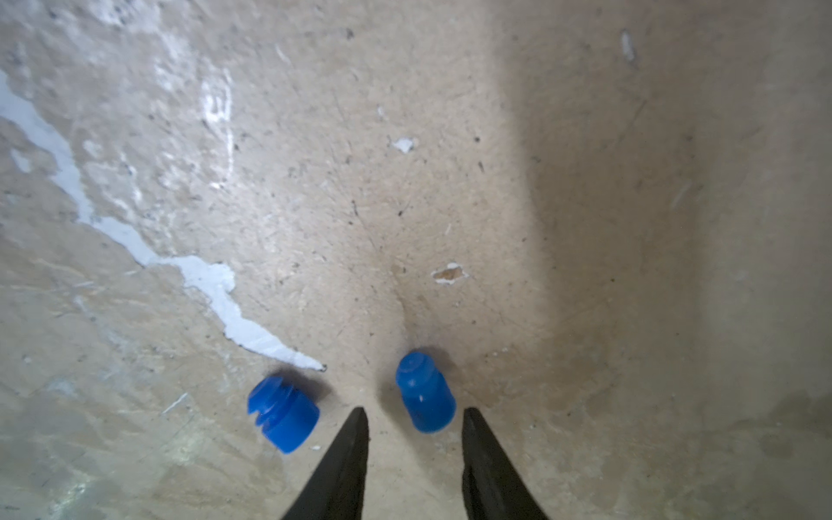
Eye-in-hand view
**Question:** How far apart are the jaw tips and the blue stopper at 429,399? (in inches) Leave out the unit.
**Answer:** 0.4

